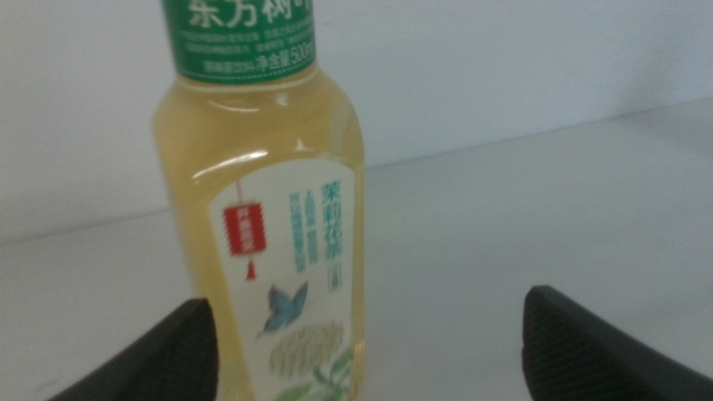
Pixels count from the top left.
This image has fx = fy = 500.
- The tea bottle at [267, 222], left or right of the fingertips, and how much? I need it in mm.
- left 34 millimeters
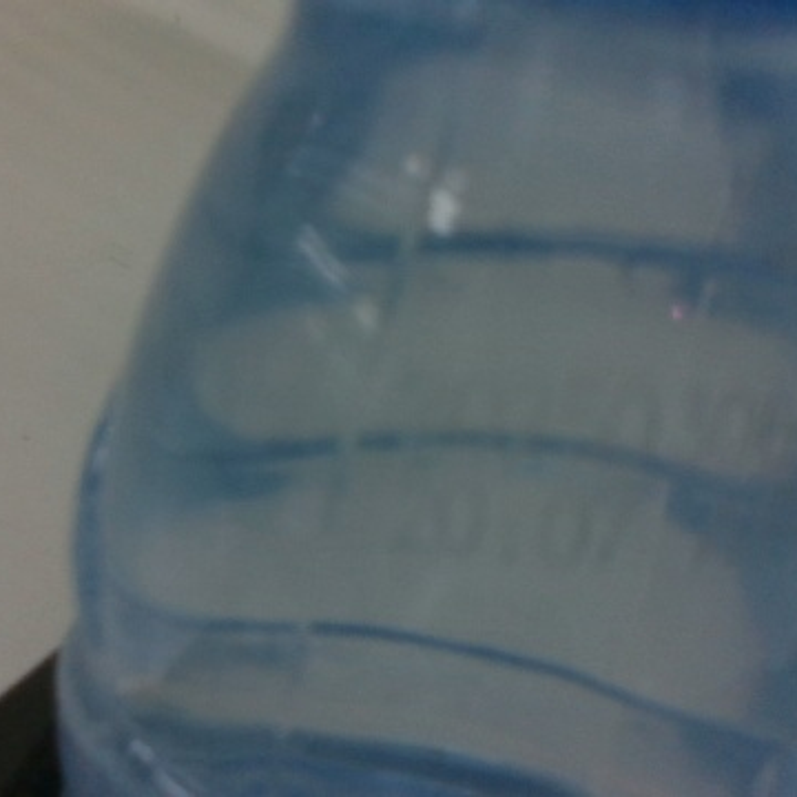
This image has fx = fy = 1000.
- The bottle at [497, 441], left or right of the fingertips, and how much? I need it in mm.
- right 30 millimeters
